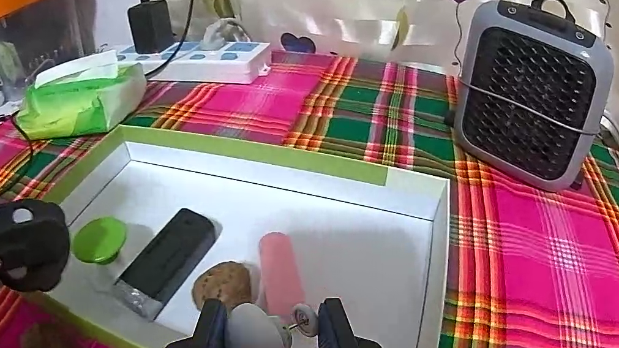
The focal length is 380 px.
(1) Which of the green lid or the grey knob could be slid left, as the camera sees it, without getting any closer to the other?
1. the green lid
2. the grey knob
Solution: 1
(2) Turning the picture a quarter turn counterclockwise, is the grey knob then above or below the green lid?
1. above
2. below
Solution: 1
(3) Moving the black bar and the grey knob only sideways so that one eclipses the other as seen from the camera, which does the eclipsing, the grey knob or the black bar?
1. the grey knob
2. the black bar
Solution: 1
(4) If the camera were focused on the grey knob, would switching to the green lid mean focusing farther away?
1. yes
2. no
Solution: 1
